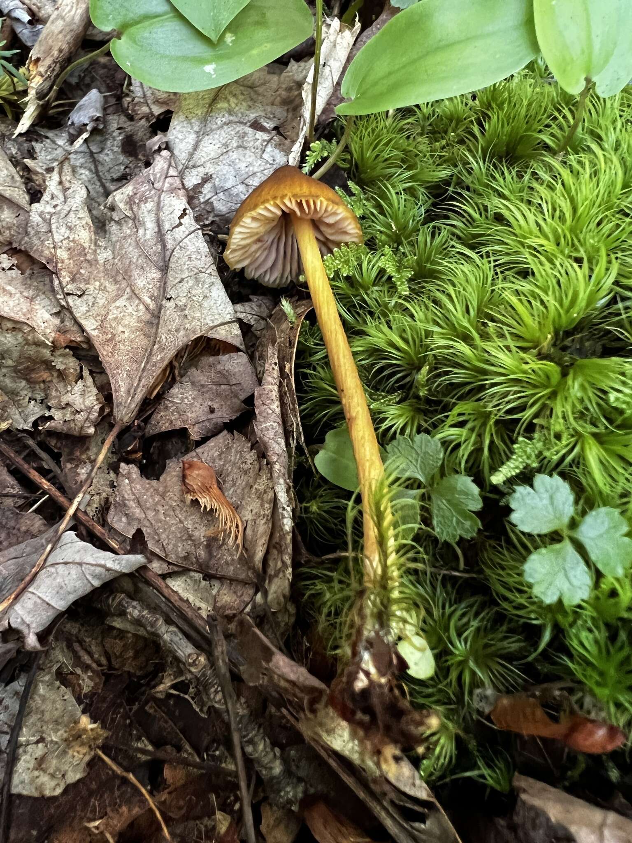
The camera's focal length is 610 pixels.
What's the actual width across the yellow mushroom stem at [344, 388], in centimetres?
~0.5 centimetres
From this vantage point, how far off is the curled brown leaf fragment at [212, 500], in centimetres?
~11.6 centimetres
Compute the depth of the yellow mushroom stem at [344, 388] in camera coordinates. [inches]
~4.6 inches
